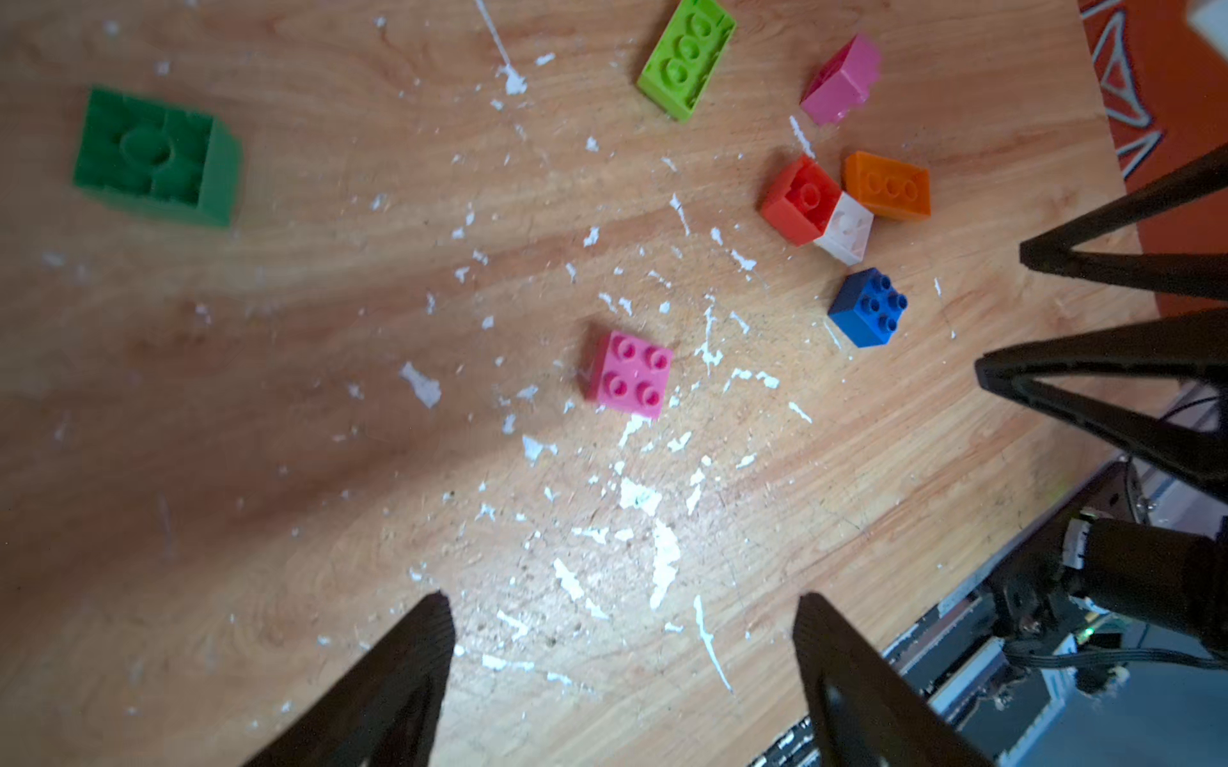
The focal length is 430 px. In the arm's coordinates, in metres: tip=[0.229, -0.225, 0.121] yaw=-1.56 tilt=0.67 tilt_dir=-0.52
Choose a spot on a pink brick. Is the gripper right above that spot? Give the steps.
Pink brick: pixel (630, 372)
Spot straight below the gripper: (532, 514)
Gap right in the picture ≈ 0.040 m
Gap up in the picture ≈ 0.060 m
Picture right, in the arm's axes = (cos(yaw), sin(yaw)) = (cos(-1.56), sin(-1.56)) = (0.011, -1.000)
Picture up, in the arm's axes = (-sin(yaw), cos(yaw)) = (1.000, 0.011)
Move = gap right × picture right + gap up × picture up = 0.040 × (0.011, -1.000) + 0.060 × (1.000, 0.011) = (0.060, -0.039) m
Goal = tip + move = (0.229, -0.225) + (0.060, -0.039) = (0.289, -0.264) m
Distance to move = √(0.060² + (-0.039)²) = 0.072 m
Lined up (within 0.02 m)? 0.072 ≥ 0.02, so no
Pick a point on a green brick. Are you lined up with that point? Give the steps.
Green brick: pixel (158, 155)
Spot straight below the gripper: (532, 514)
Gap right in the picture ≈ -0.130 m
Gap up in the picture ≈ 0.122 m
Picture right, in the arm's axes = (cos(yaw), sin(yaw)) = (cos(-1.56), sin(-1.56)) = (0.011, -1.000)
Picture up, in the arm's axes = (-sin(yaw), cos(yaw)) = (1.000, 0.011)
Move = gap right × picture right + gap up × picture up = -0.130 × (0.011, -1.000) + 0.122 × (1.000, 0.011) = (0.121, 0.131) m
Goal = tip + move = (0.229, -0.225) + (0.121, 0.131) = (0.350, -0.094) m
Distance to move = √(0.121² + 0.131²) = 0.178 m
Lined up (within 0.02 m)? 0.178 ≥ 0.02, so no
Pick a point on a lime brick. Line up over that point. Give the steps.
Lime brick: pixel (688, 56)
Spot straight below the gripper: (532, 514)
Gap right in the picture ≈ 0.076 m
Gap up in the picture ≈ 0.221 m
Picture right, in the arm's axes = (cos(yaw), sin(yaw)) = (cos(-1.56), sin(-1.56)) = (0.011, -1.000)
Picture up, in the arm's axes = (-sin(yaw), cos(yaw)) = (1.000, 0.011)
Move = gap right × picture right + gap up × picture up = 0.076 × (0.011, -1.000) + 0.221 × (1.000, 0.011) = (0.222, -0.074) m
Goal = tip + move = (0.229, -0.225) + (0.222, -0.074) = (0.451, -0.299) m
Distance to move = √(0.222² + (-0.074)²) = 0.234 m
Lined up before the move (within 0.02 m)? 0.234 ≥ 0.02, so no
